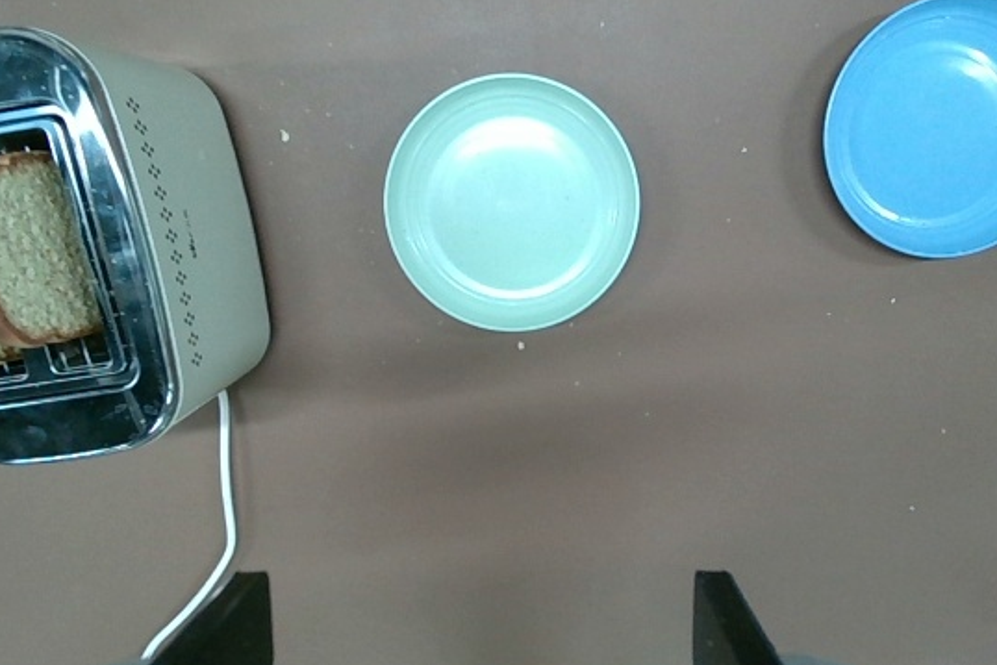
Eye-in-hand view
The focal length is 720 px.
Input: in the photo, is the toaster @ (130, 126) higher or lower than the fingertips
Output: Higher
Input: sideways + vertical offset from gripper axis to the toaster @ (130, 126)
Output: 8.8 inches left and 5.9 inches up
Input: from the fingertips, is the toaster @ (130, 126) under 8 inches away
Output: Nope
